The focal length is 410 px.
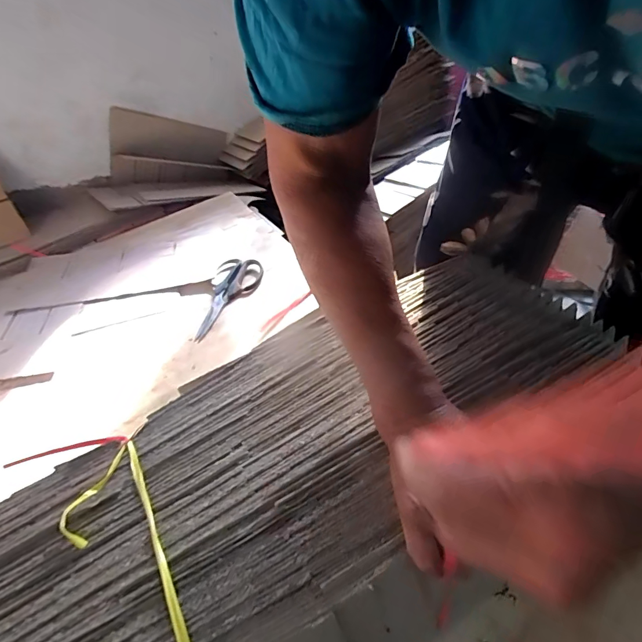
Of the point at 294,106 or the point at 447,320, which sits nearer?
the point at 294,106

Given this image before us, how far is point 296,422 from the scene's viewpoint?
0.361 m

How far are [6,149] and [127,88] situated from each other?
0.933 ft

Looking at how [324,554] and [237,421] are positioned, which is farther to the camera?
[237,421]

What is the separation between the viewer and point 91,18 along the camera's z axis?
88.7 centimetres

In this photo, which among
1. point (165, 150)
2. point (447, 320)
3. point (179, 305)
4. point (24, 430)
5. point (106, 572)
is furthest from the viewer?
point (165, 150)

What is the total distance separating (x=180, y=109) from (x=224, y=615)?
1097 millimetres

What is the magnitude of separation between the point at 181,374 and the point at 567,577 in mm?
538

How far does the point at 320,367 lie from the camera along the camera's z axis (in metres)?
0.400

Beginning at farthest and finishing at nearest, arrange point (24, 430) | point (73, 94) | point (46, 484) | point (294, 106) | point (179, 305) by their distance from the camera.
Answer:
point (73, 94) > point (179, 305) > point (24, 430) > point (46, 484) > point (294, 106)

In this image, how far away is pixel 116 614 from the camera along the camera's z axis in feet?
0.884

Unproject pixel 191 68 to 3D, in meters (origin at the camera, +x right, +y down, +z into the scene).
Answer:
(-0.307, -0.606, 1.048)

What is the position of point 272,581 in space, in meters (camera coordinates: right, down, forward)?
(-0.032, 0.178, 0.271)

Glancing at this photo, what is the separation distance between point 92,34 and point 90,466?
3.045ft

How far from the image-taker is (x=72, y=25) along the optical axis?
86.4 centimetres

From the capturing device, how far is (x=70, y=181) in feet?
3.157

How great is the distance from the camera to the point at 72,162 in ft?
3.112

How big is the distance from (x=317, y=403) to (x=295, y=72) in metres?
0.254

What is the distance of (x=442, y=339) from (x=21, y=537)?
1.283ft

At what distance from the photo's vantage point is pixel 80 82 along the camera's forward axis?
2.982ft

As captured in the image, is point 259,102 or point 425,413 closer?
point 259,102

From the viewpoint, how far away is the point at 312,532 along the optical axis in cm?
29.1

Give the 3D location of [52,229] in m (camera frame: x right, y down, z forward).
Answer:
(-0.545, -0.183, 0.886)
